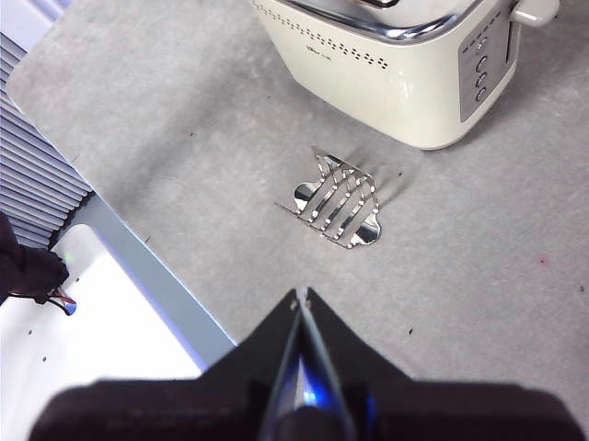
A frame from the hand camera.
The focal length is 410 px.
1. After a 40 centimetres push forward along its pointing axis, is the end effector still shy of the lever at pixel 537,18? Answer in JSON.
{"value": false}
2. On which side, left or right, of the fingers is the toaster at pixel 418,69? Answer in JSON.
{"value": "right"}
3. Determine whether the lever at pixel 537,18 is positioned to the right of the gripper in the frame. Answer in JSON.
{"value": true}
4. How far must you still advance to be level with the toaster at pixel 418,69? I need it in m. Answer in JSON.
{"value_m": 0.229}
